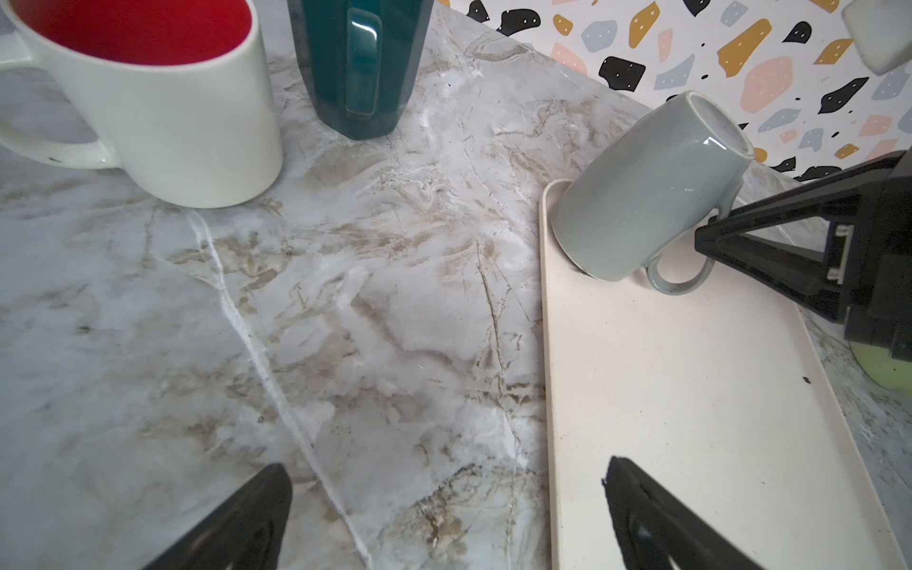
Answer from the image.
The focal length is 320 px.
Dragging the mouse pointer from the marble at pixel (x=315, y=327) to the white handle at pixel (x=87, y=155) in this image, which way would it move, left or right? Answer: Left
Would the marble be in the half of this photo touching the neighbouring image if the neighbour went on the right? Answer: No
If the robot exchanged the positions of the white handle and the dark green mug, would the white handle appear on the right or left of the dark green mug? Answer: Right
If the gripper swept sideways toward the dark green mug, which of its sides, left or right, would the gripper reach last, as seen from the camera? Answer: Left
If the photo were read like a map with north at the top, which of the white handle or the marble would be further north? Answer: The white handle
